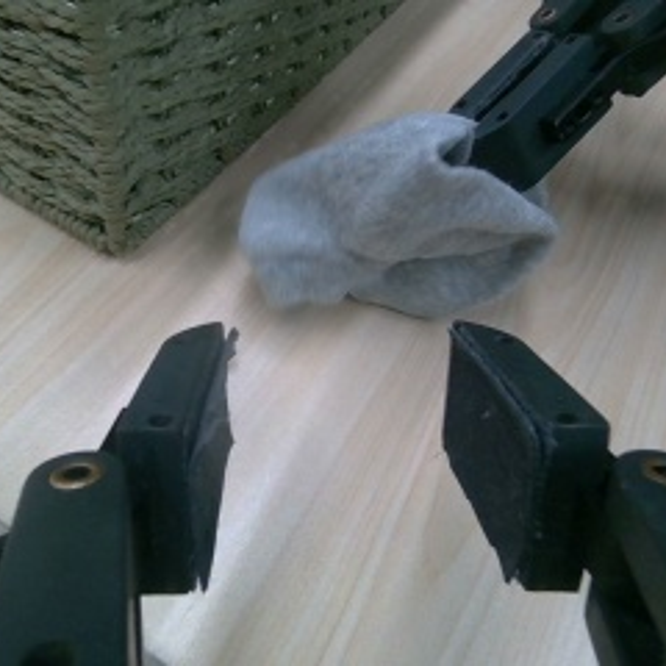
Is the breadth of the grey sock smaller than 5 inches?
yes
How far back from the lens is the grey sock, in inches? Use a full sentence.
The camera sees the grey sock at a depth of 6.3 inches.
